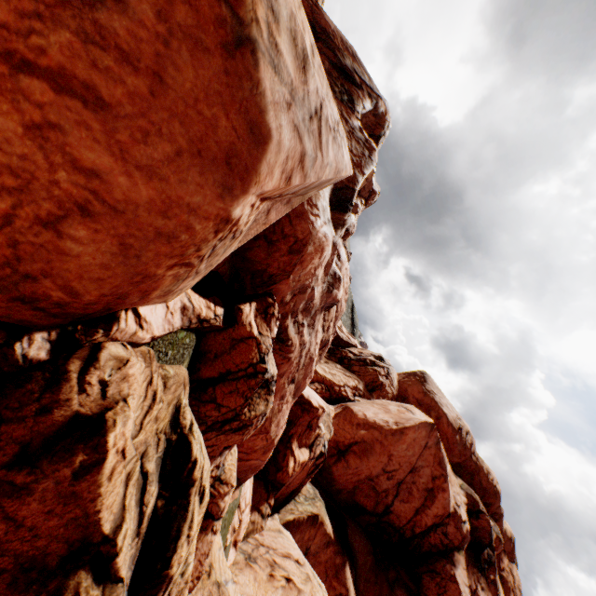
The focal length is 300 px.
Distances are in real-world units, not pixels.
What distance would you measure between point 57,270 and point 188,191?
880 mm

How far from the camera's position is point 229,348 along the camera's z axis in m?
4.34

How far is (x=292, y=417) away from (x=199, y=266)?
15196 millimetres

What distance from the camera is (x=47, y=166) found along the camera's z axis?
1435mm

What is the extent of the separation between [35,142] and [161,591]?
3391 mm

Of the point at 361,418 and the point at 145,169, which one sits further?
the point at 361,418

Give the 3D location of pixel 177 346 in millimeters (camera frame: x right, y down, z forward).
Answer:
(-1457, 591, 3600)

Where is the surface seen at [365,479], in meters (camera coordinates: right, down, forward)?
(6.13, 16.46, 27.08)

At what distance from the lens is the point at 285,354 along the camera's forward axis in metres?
6.30

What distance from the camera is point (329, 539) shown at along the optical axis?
19.2 m

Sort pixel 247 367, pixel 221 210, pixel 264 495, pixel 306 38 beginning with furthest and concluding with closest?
pixel 264 495
pixel 247 367
pixel 306 38
pixel 221 210

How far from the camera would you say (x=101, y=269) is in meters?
1.83

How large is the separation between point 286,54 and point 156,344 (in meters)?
2.90

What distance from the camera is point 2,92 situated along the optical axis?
128 centimetres

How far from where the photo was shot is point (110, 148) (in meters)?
1.51

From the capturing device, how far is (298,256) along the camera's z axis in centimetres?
490

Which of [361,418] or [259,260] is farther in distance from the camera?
[361,418]

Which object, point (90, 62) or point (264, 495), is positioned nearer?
point (90, 62)

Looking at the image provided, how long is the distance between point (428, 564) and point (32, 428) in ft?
130

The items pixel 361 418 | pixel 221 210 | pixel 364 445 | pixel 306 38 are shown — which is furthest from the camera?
pixel 361 418

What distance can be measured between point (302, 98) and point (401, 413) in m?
32.3

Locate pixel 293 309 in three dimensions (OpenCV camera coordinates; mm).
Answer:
(-83, 230, 5883)

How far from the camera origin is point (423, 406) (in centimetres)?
4066
